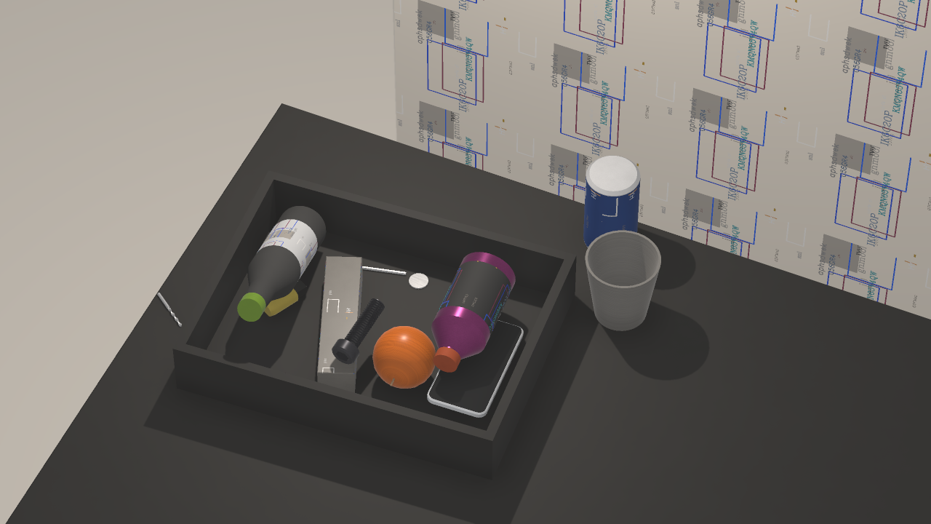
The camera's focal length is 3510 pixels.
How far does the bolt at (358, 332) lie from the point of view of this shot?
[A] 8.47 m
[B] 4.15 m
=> B
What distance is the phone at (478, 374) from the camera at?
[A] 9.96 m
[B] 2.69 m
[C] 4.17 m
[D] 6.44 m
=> C
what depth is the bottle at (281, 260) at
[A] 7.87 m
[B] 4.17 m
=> B
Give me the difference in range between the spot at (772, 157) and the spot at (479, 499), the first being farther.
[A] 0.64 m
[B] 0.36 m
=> A
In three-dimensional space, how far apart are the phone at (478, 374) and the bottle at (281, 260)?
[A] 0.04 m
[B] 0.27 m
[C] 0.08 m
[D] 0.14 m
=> B
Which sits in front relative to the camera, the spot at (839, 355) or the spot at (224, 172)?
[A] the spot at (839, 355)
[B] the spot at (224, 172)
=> A
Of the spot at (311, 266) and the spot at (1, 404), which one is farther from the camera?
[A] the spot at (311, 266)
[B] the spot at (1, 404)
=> B
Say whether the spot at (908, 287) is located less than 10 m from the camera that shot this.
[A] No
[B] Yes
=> B
